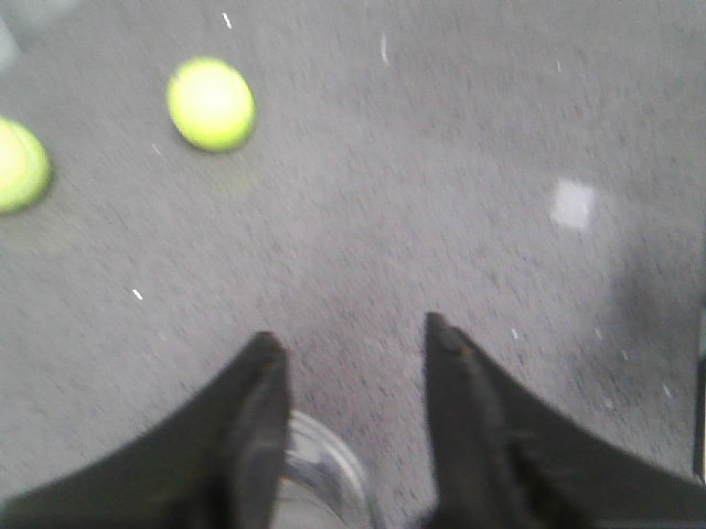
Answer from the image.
Of pixel (77, 81) and pixel (381, 381), the camera is closer to pixel (381, 381).
Seen from the camera, pixel (658, 441) lies at a depth of 34 cm.
From the look of it, pixel (677, 140) is 47 cm from the camera.
The camera sees pixel (590, 175) at a depth of 45 cm.
Between pixel (651, 473) and pixel (391, 294), the one that lies farther from the camera is pixel (391, 294).
Straight-line distance, pixel (677, 140) to pixel (658, 441): 27 cm.
